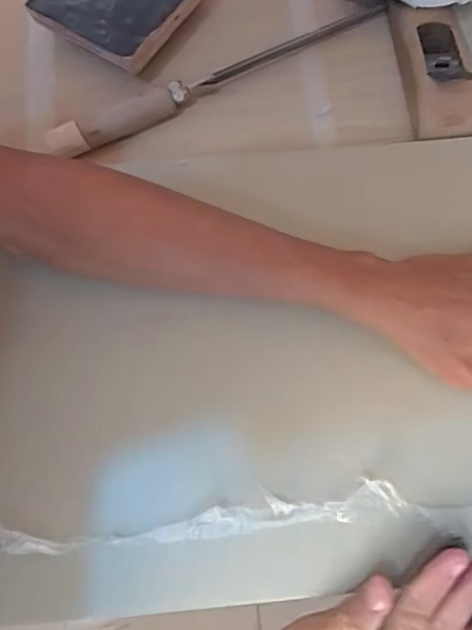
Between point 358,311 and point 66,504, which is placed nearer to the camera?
point 358,311

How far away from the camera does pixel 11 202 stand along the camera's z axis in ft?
0.966

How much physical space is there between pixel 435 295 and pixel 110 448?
247mm

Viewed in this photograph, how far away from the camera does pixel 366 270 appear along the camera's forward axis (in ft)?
0.988

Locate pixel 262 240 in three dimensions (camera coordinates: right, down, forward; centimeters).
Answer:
(2.0, -5.3, 30.9)

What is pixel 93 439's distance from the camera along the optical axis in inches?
14.37

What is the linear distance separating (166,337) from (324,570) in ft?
0.607

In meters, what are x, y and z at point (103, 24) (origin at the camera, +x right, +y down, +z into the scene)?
(-0.112, -0.254, 0.395)

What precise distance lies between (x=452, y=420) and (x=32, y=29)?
0.491 metres

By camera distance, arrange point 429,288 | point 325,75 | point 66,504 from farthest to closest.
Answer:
1. point 325,75
2. point 66,504
3. point 429,288

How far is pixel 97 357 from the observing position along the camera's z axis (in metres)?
0.372

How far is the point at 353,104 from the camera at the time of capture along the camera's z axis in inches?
15.64

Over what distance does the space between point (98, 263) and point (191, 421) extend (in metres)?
0.131

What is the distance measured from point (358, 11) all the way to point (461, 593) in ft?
1.556

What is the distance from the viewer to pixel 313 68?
412 mm

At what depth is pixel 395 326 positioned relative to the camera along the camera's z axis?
11.56 inches

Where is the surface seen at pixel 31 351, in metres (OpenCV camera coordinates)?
(-0.142, 0.021, 0.373)

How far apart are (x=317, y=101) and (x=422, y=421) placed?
282 mm

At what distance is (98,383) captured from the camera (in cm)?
37.1

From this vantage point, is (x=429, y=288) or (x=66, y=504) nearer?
(x=429, y=288)

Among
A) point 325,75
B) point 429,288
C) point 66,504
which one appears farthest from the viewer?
point 325,75

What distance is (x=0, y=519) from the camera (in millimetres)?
339
